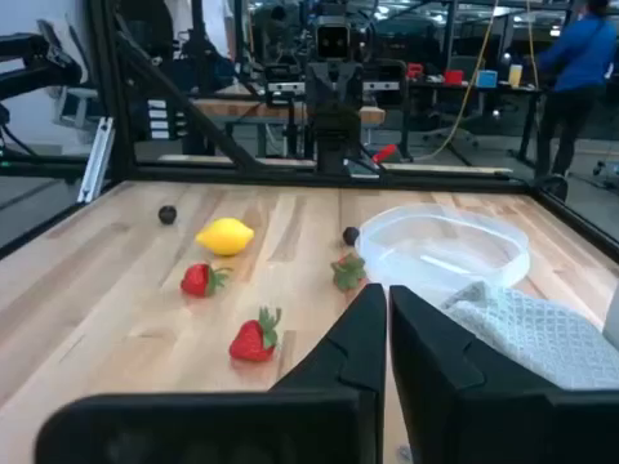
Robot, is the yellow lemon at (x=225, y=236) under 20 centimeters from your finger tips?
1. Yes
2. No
2

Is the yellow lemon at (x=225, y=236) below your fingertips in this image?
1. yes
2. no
2

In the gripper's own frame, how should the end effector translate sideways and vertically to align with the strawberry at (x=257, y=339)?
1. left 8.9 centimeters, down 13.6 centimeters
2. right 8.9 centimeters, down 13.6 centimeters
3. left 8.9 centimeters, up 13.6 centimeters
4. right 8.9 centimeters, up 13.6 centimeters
1

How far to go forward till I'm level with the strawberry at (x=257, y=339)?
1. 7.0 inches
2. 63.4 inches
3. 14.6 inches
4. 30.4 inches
1

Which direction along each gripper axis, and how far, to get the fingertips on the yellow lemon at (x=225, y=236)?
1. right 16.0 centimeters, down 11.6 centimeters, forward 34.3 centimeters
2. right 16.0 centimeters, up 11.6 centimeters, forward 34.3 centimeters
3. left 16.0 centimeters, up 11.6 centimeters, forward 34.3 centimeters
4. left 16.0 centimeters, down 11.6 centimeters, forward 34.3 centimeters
4

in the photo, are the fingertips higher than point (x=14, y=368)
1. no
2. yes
2

